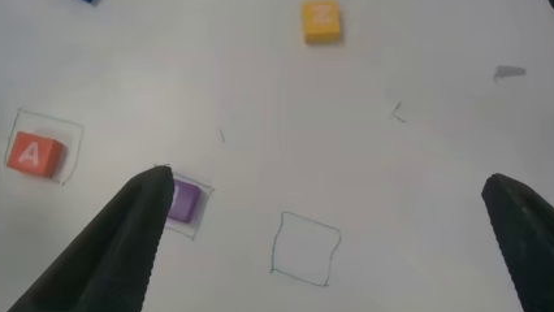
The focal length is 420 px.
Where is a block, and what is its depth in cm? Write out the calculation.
Pixel: (35, 152)
Endpoints: (30, 172), (42, 137)
Span in pixels = √((42 − 30)² + (172 − 137)²) = 37 px
Real span ≈ 2.9 cm
Depth = focal length × real span ÷ span in pixels = 420 × 2.9 ÷ 37 = 32.9 cm
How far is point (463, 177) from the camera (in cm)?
35.0
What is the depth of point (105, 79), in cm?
34.8
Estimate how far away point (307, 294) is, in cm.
33.3
